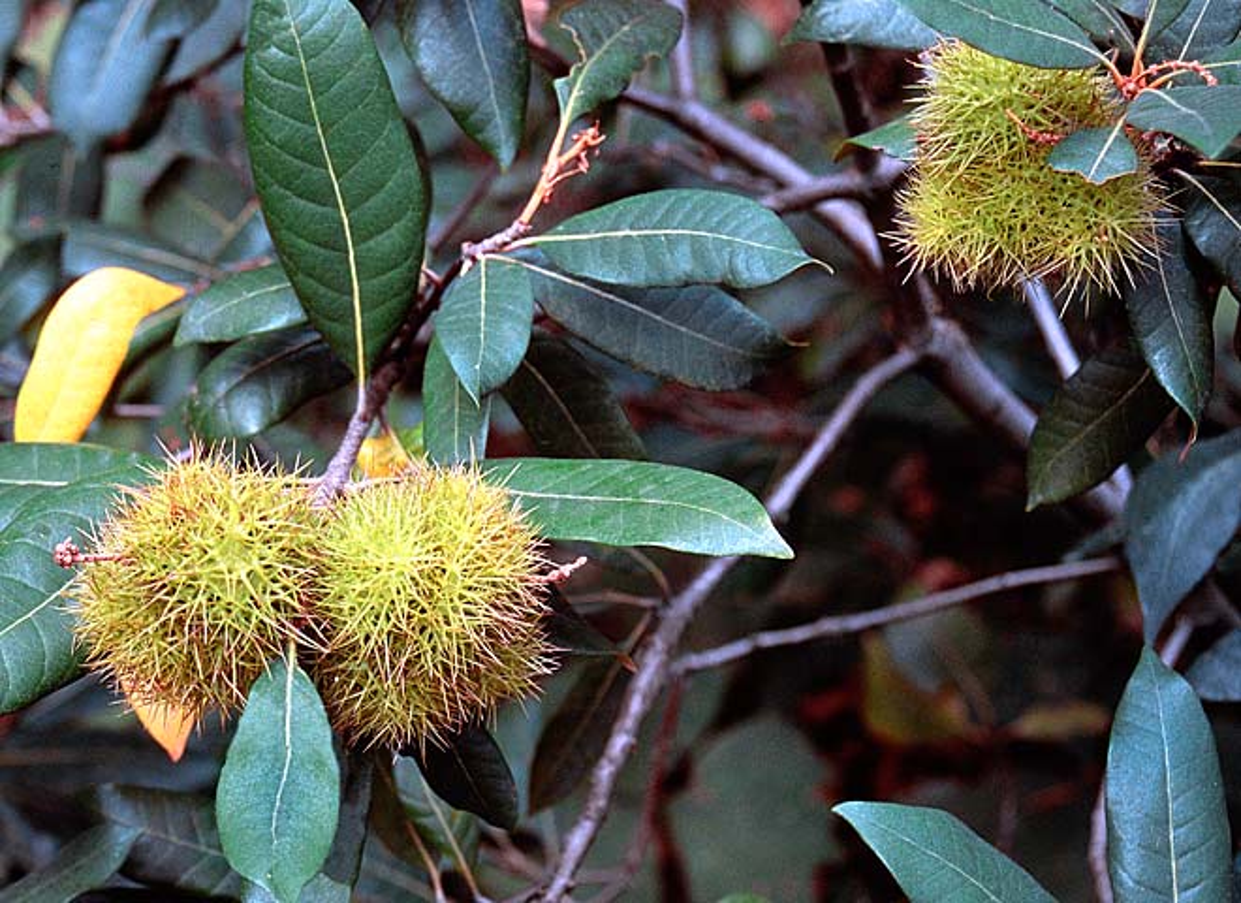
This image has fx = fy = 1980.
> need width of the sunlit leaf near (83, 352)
16mm.
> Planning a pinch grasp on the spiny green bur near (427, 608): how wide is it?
43mm.
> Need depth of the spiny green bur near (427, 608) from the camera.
294mm.
